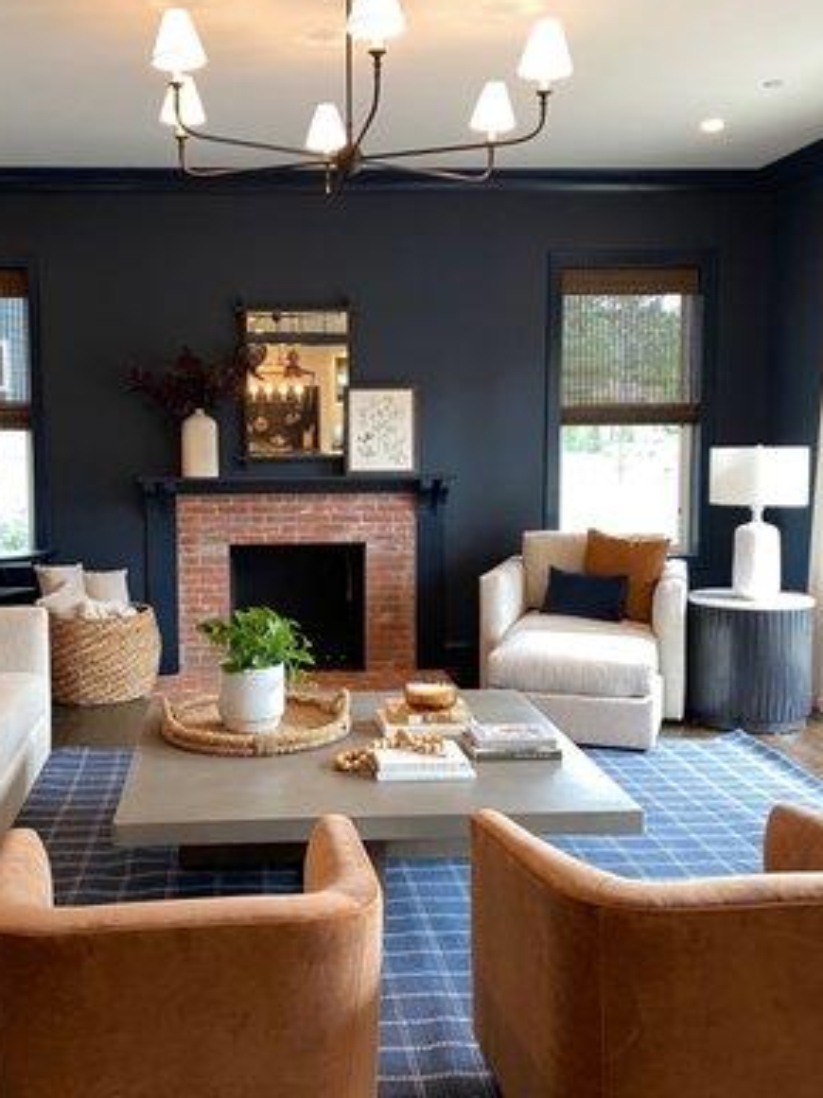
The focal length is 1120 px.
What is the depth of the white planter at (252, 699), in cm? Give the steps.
Opposite edges: (252, 668), (252, 734)
True size ≈ 20.0 cm
Apparent size = 734 - 668 = 66 px
Distance from the camera = focal length · true size / apparent size = 1120 · 20.0 / 66 = 339.4 cm
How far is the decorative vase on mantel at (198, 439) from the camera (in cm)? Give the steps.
Opposite edges: (199, 408), (201, 479)
True size ≈ 38.7 cm
Apparent size = √((201 - 199)² + (479 - 408)²) = 71 px
Distance from the camera = focal length · true size / apparent size = 1120 · 38.7 / 71 = 610.5 cm
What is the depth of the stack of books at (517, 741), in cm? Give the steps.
Opposite edges: (460, 741), (561, 741)
True size ≈ 29.2 cm
Apparent size = 561 - 460 = 101 px
Distance from the camera = focal length · true size / apparent size = 1120 · 29.2 / 101 = 323.8 cm
